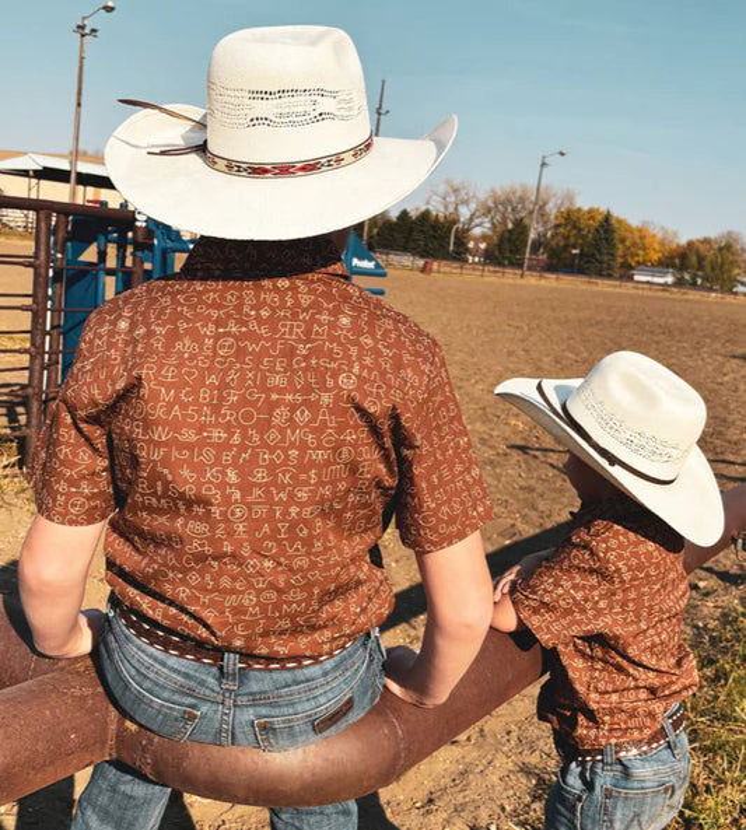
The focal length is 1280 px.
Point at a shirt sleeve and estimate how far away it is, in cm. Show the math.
Position in the image: (81, 430)
Opposite edges: (62, 522), (104, 307)
Span in the image = sqrt((104 - 62)^2 + (522 - 307)^2) = 219 px
Physical span ≈ 22.0 cm
Depth = focal length * physical span / span in the image = 1280 * 22.0 / 219 = 128.6 cm
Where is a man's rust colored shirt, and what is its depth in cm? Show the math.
Position in the image: (259, 448)
Opposite edges: (66, 389), (486, 515)
Span in the image = sqrt((486 - 66)^2 + (515 - 389)^2) = 438 px
Physical span ≈ 43.3 cm
Depth = focal length * physical span / span in the image = 1280 * 43.3 / 438 = 126.5 cm
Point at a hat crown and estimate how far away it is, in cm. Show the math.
Position in the image: (286, 95)
Opposite edges: (207, 104), (364, 87)
Span in the image = sqrt((364 - 207)^2 + (104 - 87)^2) = 158 px
Physical span ≈ 16.0 cm
Depth = focal length * physical span / span in the image = 1280 * 16.0 / 158 = 129.6 cm
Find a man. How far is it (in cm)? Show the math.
Position in the image: (255, 435)
Opposite edges: (272, 822), (283, 27)
Span in the image = sqrt((283 - 272)^2 + (822 - 27)^2) = 795 px
Physical span ≈ 80.2 cm
Depth = focal length * physical span / span in the image = 1280 * 80.2 / 795 = 129.1 cm
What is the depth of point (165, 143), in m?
1.432
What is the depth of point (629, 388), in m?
1.660
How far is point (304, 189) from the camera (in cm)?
129.7
